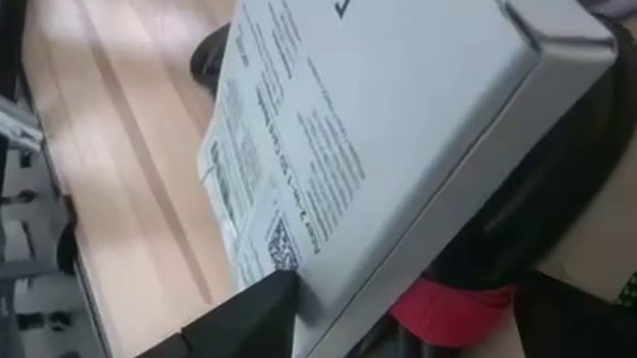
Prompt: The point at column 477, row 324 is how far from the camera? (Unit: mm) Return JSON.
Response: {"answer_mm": 105}

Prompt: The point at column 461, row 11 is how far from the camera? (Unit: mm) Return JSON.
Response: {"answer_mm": 63}

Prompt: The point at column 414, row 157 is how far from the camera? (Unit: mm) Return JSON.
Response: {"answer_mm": 72}

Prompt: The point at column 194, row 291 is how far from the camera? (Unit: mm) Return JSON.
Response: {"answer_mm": 238}

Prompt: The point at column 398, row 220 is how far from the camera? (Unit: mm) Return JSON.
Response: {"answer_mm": 76}

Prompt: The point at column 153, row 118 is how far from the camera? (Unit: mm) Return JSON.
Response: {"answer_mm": 268}

